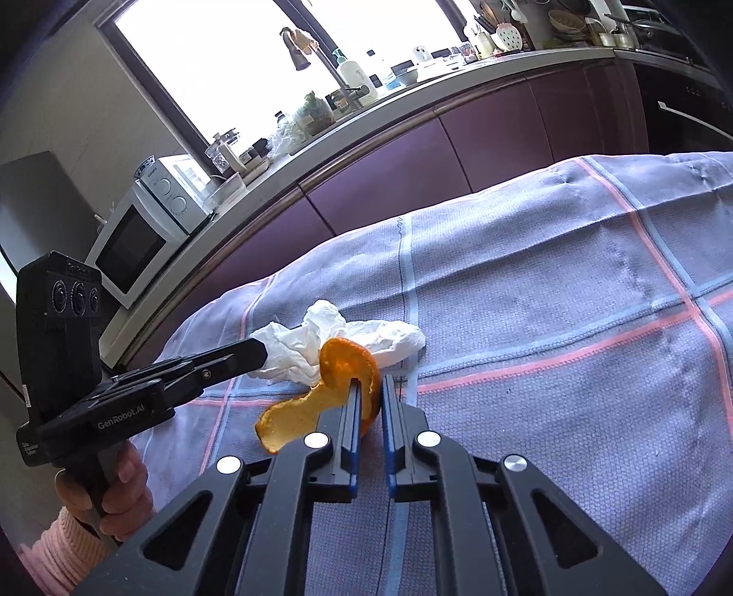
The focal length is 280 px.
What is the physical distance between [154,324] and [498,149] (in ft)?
3.183

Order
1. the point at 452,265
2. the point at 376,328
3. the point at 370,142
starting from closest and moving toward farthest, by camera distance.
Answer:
the point at 376,328
the point at 452,265
the point at 370,142

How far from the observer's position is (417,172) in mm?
552

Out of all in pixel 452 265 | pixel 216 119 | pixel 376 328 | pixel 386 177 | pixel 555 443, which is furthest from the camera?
pixel 216 119

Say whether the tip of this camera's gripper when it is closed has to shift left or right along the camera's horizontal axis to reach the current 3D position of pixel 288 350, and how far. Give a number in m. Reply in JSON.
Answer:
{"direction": "left", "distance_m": 0.047}

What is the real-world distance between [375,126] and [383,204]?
175 mm

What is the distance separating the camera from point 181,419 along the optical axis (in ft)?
0.776

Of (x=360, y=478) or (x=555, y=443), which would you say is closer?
(x=555, y=443)

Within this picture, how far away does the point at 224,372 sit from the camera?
0.446ft

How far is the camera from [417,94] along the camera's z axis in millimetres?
446

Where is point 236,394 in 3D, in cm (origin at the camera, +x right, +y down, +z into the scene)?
(-11.3, 6.6, 21.5)

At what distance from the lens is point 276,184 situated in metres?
0.487

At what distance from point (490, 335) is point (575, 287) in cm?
5.5

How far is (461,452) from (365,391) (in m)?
0.050

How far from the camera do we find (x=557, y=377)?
10.0 cm

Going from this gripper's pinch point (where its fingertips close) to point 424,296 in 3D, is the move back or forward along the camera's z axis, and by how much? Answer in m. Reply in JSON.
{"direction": "forward", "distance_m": 0.042}

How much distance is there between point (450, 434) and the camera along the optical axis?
112 millimetres

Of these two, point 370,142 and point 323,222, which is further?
point 323,222

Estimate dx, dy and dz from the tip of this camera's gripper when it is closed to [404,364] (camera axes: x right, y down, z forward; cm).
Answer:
(1.8, -1.1, 2.2)

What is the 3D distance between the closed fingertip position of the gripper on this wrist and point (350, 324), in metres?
0.041

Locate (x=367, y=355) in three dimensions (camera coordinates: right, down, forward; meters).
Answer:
(-0.001, 0.015, 0.111)

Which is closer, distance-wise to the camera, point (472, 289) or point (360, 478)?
point (360, 478)

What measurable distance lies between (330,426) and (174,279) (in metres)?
0.616

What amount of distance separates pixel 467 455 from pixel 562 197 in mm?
175

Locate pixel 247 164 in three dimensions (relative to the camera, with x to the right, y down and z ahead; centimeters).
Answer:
(-42.1, -53.0, 80.9)

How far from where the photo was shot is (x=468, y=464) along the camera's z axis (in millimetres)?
65

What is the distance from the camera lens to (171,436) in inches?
9.01
